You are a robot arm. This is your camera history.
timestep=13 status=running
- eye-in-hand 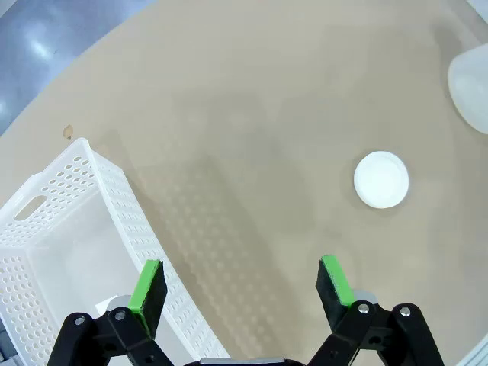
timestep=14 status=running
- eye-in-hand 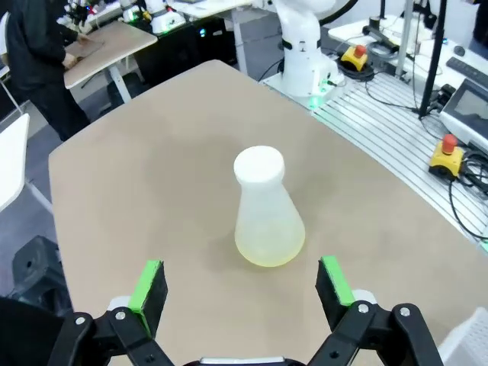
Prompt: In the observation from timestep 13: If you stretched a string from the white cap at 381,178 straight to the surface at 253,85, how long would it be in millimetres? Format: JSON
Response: {"result_mm": 157}

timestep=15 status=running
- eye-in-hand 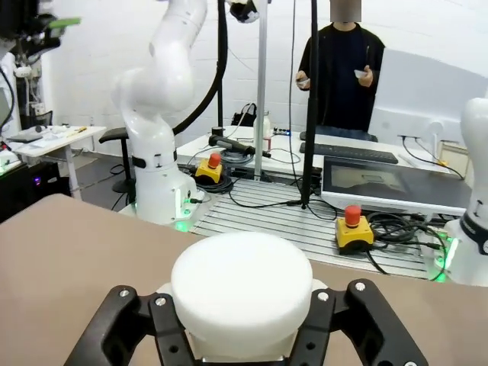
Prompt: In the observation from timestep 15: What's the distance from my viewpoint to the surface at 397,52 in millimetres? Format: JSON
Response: {"result_mm": 819}

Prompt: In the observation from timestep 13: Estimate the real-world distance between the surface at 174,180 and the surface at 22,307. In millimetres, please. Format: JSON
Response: {"result_mm": 248}

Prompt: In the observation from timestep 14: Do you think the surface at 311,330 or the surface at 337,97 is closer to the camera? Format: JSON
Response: {"result": "surface at 311,330"}

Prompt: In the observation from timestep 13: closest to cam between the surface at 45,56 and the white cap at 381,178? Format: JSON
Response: {"result": "white cap at 381,178"}

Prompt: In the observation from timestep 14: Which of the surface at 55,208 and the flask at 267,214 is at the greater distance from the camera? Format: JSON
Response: {"result": "surface at 55,208"}

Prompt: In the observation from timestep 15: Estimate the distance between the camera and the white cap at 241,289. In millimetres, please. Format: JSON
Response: {"result_mm": 81}

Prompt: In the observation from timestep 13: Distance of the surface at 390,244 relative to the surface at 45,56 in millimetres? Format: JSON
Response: {"result_mm": 2176}

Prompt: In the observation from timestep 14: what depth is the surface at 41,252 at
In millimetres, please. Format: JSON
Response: {"result_mm": 1035}

